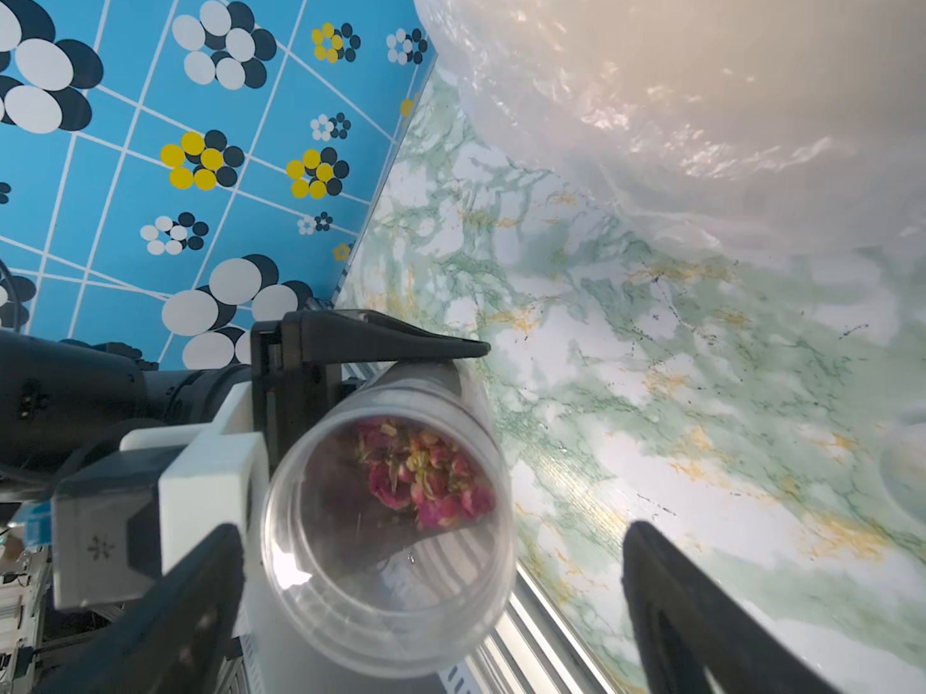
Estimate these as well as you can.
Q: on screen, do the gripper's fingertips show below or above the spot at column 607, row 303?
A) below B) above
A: A
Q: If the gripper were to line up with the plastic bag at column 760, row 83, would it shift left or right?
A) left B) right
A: B
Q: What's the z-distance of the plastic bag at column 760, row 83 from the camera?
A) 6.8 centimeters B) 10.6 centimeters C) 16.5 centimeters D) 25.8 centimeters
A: B
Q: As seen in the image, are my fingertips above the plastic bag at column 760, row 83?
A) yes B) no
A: B
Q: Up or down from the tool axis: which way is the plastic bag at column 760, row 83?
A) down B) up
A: B
